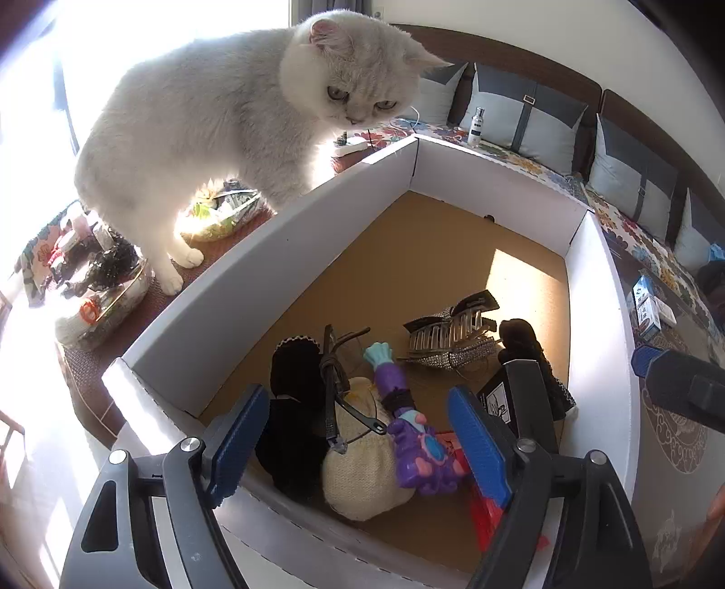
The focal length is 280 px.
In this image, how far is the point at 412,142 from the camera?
350mm

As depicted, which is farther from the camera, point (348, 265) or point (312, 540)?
point (348, 265)

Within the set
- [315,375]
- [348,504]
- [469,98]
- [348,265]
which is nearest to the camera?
[348,504]

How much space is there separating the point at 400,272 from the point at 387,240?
5.8cm

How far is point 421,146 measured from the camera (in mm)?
370

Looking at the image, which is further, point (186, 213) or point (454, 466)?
point (186, 213)

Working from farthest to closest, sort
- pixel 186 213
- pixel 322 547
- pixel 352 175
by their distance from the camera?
pixel 186 213
pixel 352 175
pixel 322 547

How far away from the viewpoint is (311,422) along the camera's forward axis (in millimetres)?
165

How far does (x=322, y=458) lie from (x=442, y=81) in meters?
1.492

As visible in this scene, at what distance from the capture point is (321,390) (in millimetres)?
178

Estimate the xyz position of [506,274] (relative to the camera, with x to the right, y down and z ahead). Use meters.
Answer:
(0.191, -0.051, 0.314)

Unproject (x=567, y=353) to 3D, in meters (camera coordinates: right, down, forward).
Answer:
(0.238, 0.043, 0.244)

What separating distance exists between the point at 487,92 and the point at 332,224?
4.139 feet

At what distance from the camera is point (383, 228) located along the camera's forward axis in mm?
355

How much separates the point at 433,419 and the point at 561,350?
6.96 inches

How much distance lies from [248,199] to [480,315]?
42.6 centimetres

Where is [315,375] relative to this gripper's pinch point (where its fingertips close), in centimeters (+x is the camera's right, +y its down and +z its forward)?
(-2.6, 0.5, 4.9)

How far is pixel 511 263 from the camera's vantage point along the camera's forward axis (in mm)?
327

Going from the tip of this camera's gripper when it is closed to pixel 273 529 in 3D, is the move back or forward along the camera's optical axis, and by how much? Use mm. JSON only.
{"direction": "back", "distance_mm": 51}

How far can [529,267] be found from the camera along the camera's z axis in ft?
1.067

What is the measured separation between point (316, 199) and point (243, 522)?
0.232 meters

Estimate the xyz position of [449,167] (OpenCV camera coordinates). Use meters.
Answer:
(0.145, -0.227, 0.371)

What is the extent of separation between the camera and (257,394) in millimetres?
100

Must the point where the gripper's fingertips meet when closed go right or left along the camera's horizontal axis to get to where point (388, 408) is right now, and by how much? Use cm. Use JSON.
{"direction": "right", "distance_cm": 2.3}

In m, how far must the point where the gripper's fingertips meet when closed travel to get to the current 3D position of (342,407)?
0.048

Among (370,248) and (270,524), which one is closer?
(270,524)

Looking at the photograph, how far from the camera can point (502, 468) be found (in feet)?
0.203
